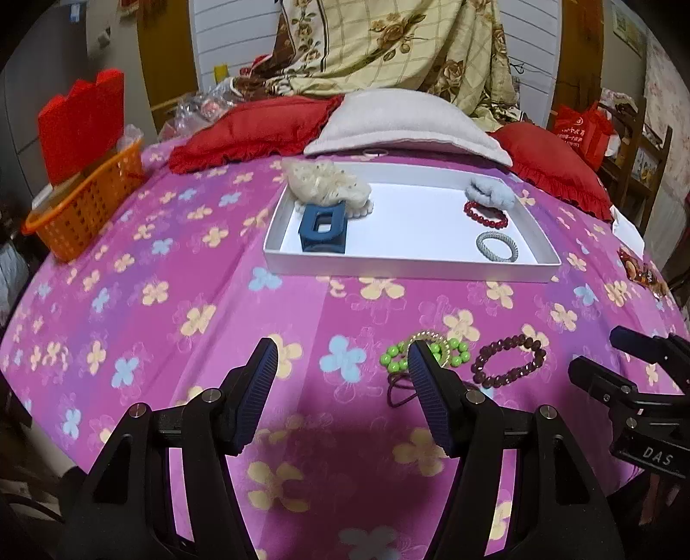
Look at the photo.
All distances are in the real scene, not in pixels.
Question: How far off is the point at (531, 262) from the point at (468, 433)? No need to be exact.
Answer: 31 centimeters.

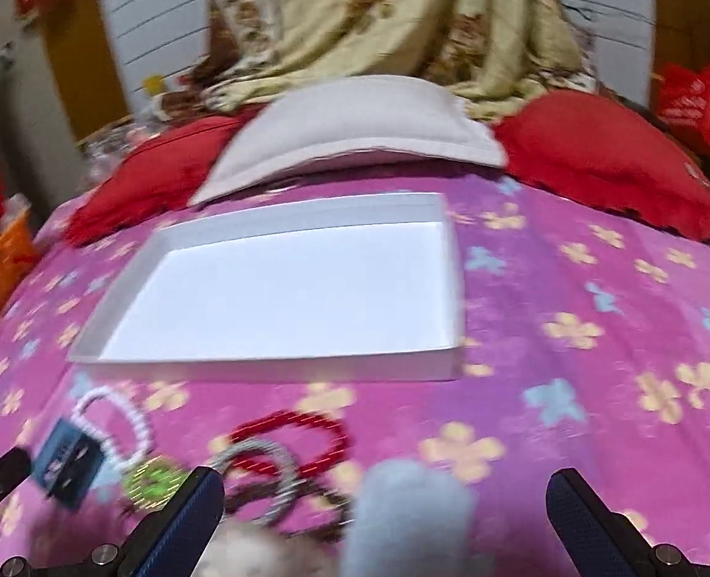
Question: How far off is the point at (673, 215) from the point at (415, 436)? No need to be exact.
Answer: 41 centimeters.

